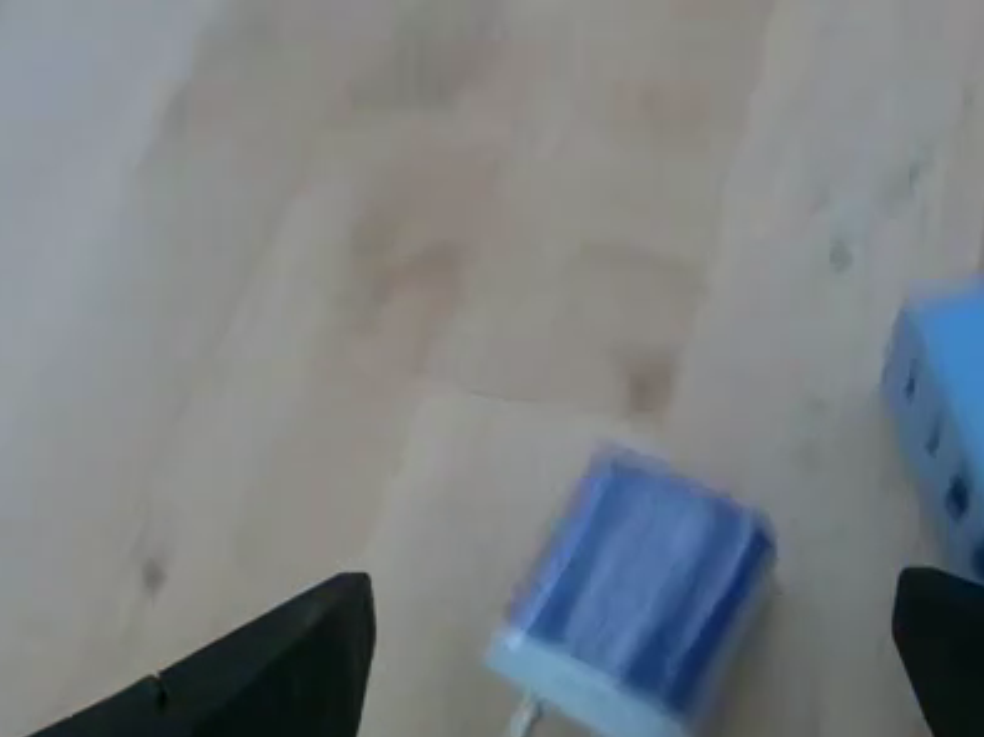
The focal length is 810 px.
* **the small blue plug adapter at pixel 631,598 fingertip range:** 0.6 cm
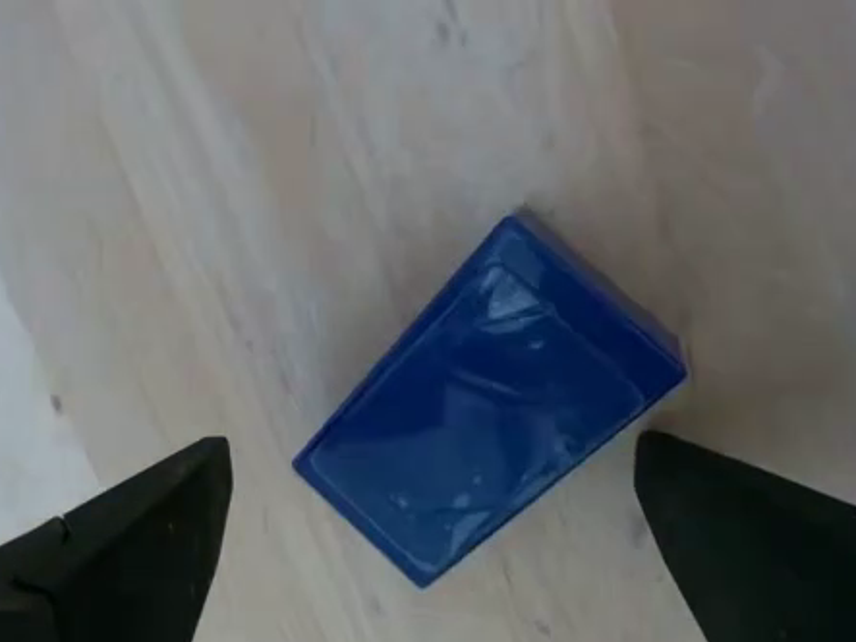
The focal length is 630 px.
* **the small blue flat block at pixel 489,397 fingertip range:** 2.5 cm
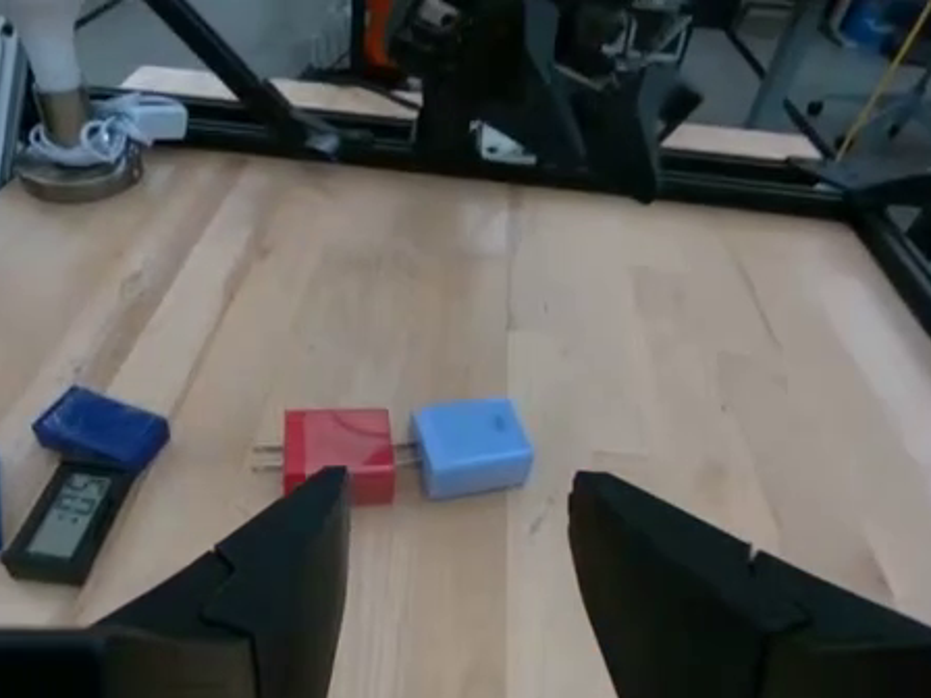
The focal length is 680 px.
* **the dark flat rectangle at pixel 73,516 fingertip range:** 26.5 cm
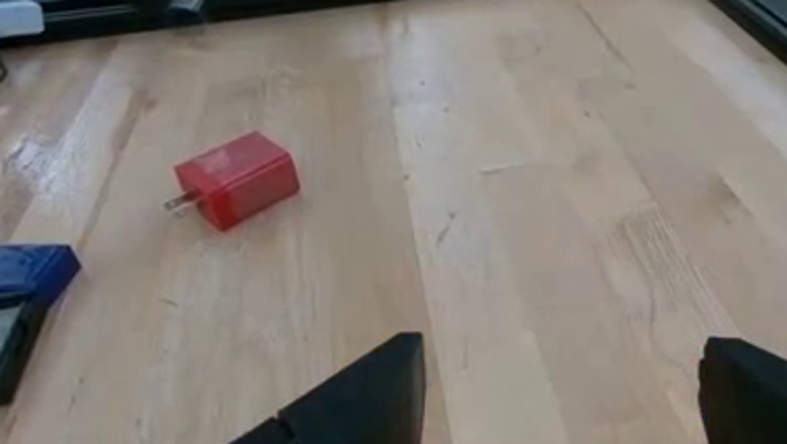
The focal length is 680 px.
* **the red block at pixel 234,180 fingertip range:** 32.2 cm
